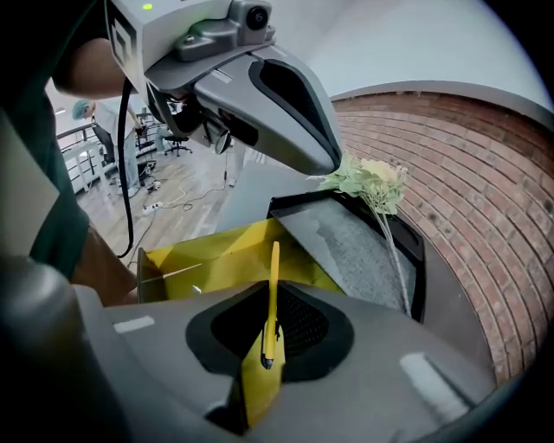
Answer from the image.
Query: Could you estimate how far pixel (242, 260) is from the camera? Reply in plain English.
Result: Maybe 16.6 cm.
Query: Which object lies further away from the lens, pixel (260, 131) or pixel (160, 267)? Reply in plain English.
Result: Pixel (160, 267), it's more distant.
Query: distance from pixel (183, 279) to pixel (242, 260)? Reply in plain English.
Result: Around 7.8 cm, point to point.
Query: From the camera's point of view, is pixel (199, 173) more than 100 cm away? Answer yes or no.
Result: yes
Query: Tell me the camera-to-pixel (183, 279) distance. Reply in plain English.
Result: 12.7 cm, roughly.
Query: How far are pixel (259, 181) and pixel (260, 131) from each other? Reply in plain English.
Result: About 30.6 cm.
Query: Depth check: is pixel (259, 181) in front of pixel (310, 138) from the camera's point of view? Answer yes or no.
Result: no
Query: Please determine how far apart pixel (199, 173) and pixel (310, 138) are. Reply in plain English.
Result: Approximately 240.6 cm.
